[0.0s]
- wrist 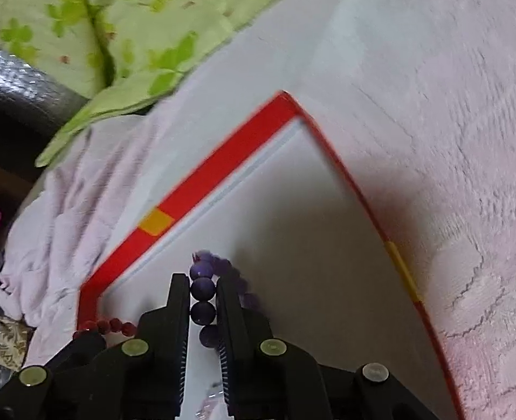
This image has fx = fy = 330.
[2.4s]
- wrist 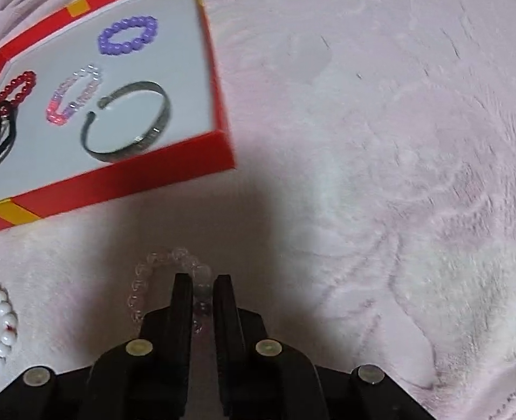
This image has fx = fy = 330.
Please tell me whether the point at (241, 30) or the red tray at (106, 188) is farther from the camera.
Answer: the point at (241, 30)
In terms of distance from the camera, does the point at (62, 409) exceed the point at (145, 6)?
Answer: no
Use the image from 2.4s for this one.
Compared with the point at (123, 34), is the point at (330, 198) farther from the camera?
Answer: no
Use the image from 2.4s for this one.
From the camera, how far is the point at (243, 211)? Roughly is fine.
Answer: 158 millimeters
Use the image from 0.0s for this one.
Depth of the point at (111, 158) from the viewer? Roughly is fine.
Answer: 387 millimeters
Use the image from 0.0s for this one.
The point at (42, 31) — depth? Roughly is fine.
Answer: 501 millimeters
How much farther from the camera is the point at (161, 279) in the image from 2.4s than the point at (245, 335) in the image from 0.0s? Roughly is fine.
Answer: 63 millimeters
